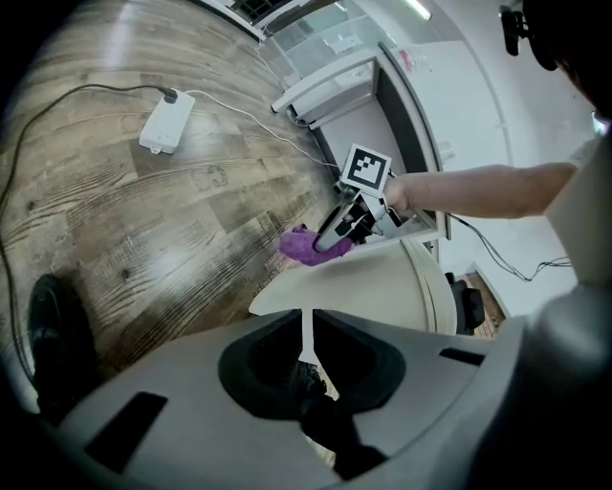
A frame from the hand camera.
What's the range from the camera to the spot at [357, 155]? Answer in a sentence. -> The depth at the spot at [357, 155] is 19.0 centimetres.
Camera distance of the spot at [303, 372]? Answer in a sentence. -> The spot at [303, 372] has a depth from the camera of 35.3 centimetres.
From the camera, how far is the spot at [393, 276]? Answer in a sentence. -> From the lens, the spot at [393, 276] is about 21.0 centimetres away.
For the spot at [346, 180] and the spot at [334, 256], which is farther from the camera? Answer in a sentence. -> Of the spot at [346, 180] and the spot at [334, 256], the camera is farther from the spot at [334, 256].
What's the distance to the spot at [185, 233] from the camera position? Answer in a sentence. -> The camera is separated from the spot at [185, 233] by 24.7 centimetres.
